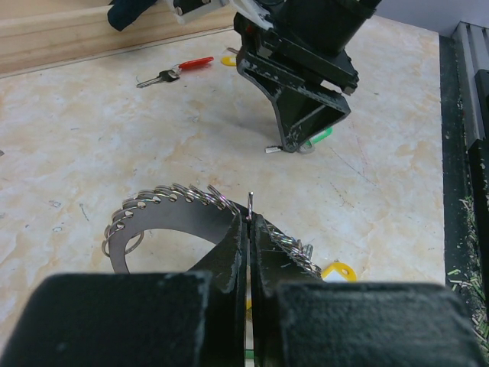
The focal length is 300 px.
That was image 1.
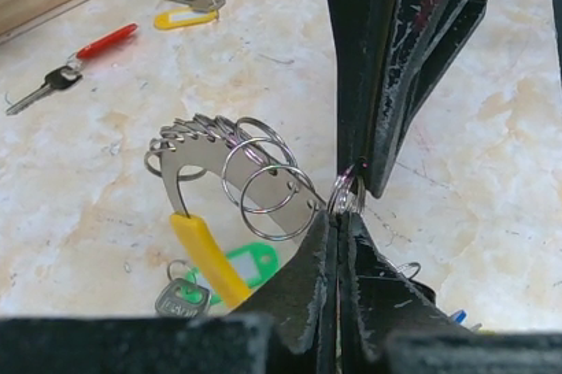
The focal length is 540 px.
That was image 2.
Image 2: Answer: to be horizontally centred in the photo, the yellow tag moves right.
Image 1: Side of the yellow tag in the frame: right.
